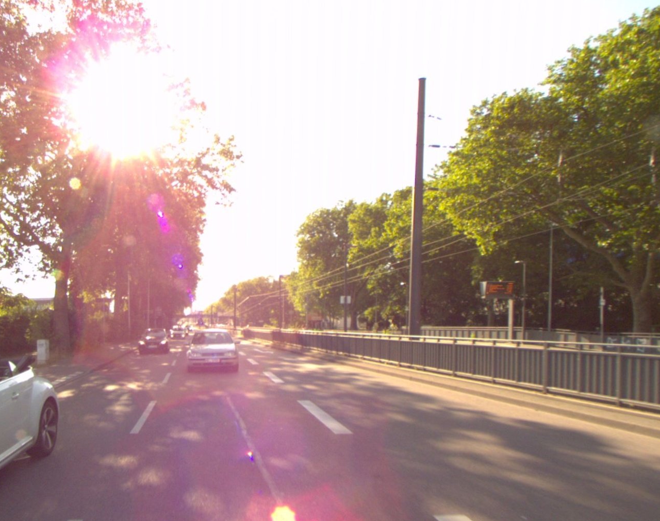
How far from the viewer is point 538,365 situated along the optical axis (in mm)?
9731

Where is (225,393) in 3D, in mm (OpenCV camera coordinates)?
(-2498, 3157, 10769)

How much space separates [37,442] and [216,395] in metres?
6.12

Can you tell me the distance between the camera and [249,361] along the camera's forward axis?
2008 cm

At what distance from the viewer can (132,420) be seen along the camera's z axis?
740 centimetres

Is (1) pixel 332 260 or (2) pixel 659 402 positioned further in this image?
(1) pixel 332 260

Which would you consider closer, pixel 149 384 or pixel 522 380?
pixel 522 380

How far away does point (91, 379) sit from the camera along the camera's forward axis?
13147mm

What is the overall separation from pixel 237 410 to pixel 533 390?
5529mm

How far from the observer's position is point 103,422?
285 inches

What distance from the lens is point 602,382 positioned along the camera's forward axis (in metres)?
8.56

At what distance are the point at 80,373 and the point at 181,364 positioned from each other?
17.0ft

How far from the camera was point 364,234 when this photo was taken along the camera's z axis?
2621 inches

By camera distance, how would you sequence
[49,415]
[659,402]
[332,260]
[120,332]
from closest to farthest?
[49,415]
[659,402]
[120,332]
[332,260]

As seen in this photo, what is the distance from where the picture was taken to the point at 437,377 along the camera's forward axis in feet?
42.8

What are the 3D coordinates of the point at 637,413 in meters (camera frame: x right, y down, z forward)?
(4.26, 2.29, 7.91)

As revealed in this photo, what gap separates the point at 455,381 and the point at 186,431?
24.3 feet

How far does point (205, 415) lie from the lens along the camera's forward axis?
800 cm

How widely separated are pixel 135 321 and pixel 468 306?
4452 cm

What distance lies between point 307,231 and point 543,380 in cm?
7214

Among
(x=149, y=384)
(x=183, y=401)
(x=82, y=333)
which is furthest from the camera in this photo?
(x=82, y=333)

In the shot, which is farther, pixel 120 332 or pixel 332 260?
pixel 332 260

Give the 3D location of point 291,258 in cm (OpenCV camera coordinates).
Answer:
(-690, -21, 7983)
